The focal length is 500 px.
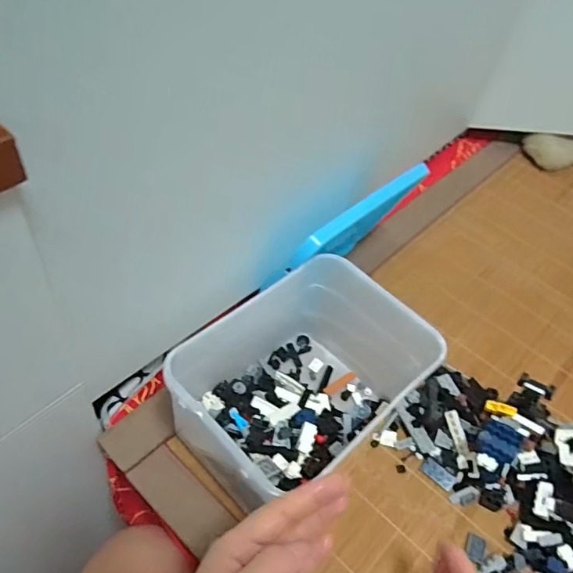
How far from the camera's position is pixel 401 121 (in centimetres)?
76.3

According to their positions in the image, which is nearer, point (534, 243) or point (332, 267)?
point (332, 267)

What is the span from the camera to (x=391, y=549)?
42.5 cm

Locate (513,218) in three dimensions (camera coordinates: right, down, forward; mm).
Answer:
(334, -98, 786)

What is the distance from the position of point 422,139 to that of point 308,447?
57.2 centimetres

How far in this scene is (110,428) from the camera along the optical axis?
458mm

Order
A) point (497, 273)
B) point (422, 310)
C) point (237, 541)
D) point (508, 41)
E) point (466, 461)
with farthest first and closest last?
1. point (508, 41)
2. point (497, 273)
3. point (422, 310)
4. point (466, 461)
5. point (237, 541)

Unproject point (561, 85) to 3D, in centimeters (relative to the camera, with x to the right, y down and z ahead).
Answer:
(43.7, -31.7, 87.6)

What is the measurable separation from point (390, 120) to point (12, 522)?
68.8 cm

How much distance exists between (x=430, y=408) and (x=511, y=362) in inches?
5.94

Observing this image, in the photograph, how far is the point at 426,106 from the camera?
2.563ft

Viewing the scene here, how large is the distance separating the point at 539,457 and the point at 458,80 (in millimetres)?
578

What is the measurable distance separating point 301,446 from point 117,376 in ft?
0.619

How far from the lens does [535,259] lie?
723 millimetres

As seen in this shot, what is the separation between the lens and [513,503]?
0.471 meters

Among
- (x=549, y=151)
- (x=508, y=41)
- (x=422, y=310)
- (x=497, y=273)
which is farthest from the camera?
(x=549, y=151)

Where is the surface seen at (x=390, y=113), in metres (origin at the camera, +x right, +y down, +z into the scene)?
(0.145, -0.243, 0.754)

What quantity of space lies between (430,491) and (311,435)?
146 mm

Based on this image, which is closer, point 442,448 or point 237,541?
point 237,541

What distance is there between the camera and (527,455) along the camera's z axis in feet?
1.606

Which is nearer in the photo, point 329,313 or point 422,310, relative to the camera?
point 329,313

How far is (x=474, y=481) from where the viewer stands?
1.555 feet

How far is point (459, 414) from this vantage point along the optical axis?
502 millimetres
